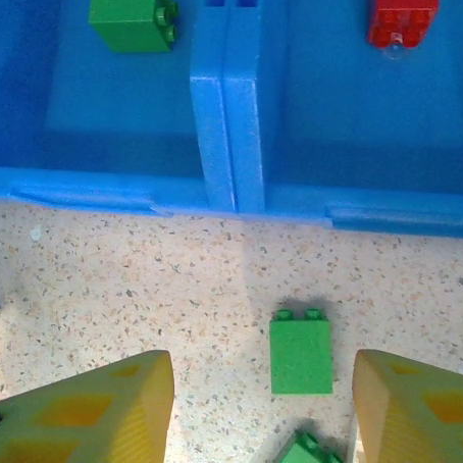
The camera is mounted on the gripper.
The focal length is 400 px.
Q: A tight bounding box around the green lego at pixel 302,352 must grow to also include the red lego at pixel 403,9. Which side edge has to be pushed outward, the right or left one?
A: right
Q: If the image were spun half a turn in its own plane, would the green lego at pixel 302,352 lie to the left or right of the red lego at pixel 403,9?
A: right
